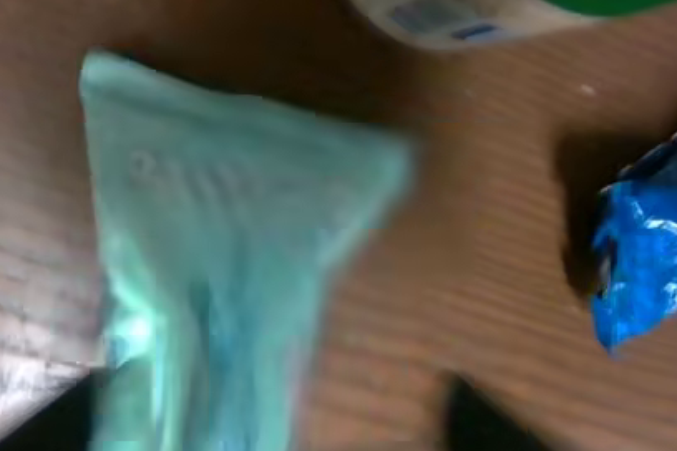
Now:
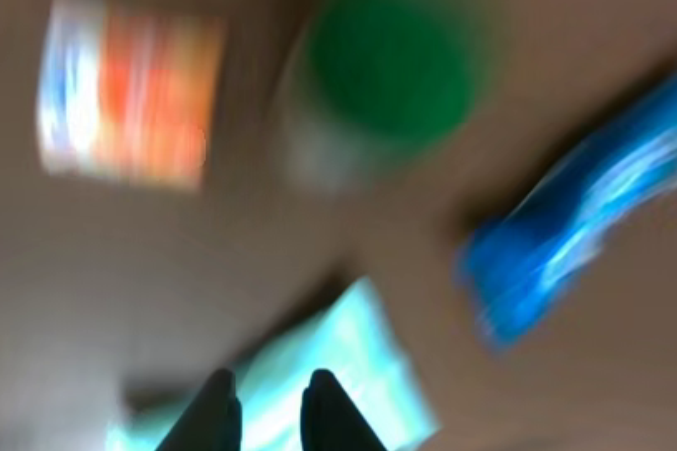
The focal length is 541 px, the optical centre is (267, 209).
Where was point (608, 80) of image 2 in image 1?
out of view
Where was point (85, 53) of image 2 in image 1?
out of view
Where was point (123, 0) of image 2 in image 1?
out of view
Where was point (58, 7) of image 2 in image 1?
out of view
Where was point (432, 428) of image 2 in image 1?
hidden
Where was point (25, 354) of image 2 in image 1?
out of view
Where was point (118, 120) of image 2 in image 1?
out of view
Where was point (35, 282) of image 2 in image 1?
out of view
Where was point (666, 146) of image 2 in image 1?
out of view
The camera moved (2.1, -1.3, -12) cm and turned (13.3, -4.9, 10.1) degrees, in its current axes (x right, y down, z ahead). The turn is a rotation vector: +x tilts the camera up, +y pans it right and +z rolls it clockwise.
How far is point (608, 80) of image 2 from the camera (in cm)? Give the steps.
Same point in image 1: out of view, so can't triangulate
Estimated depth ≈ 31.7 cm
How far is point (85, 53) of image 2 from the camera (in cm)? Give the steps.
Same point in image 1: out of view, so can't triangulate
Estimated depth ≈ 25.2 cm
